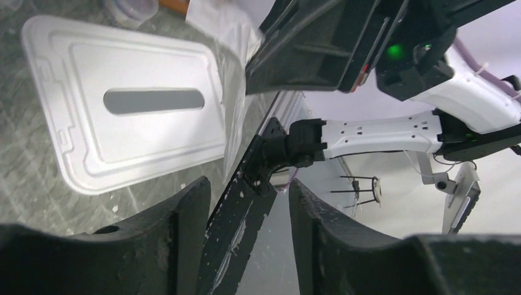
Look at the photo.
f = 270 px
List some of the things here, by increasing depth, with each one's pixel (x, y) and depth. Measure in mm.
- white plastic lid: [121, 108]; 347 mm
- metal stool: [376, 188]; 799 mm

